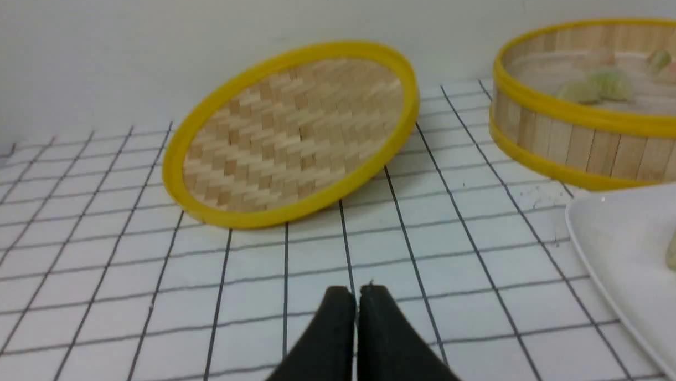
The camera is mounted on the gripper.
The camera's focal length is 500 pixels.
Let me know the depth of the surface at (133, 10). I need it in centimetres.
Somewhere near 54.5 cm.
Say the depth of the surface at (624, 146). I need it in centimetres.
It's roughly 38.2 cm from the lens.
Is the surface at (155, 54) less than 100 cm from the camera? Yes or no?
Yes.
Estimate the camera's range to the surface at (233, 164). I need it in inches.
Roughly 19.6 in from the viewpoint.
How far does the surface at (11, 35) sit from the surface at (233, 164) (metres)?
I get 0.290 m.
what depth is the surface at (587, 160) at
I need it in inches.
Roughly 16.0 in.
